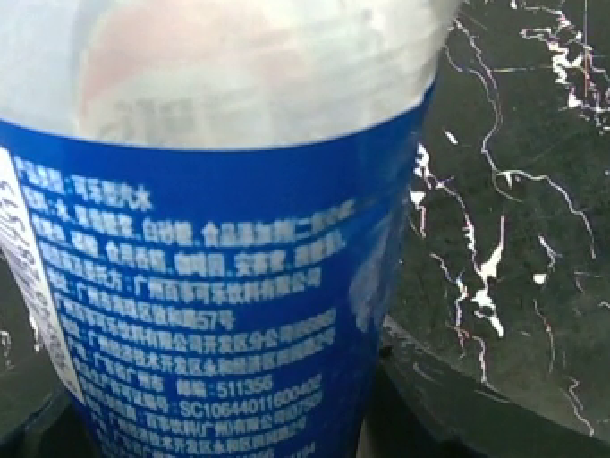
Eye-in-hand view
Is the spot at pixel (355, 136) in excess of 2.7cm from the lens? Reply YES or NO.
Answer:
YES
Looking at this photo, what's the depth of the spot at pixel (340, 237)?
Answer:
7.0cm
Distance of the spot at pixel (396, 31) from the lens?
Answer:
6.3cm
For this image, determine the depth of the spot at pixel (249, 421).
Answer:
8.0cm
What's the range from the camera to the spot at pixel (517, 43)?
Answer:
40.6cm
